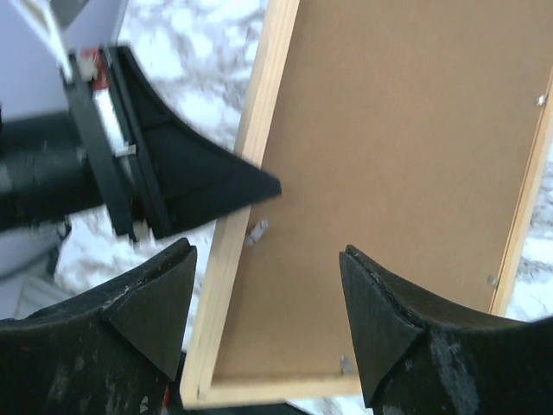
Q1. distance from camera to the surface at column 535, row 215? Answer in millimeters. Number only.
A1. 374

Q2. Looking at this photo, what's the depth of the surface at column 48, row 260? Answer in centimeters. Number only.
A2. 61.7

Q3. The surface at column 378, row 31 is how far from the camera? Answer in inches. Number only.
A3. 9.2

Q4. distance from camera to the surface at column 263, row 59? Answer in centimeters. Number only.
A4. 20.0

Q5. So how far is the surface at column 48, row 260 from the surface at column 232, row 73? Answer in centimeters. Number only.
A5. 47.8

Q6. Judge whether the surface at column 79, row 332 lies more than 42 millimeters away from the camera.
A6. Yes

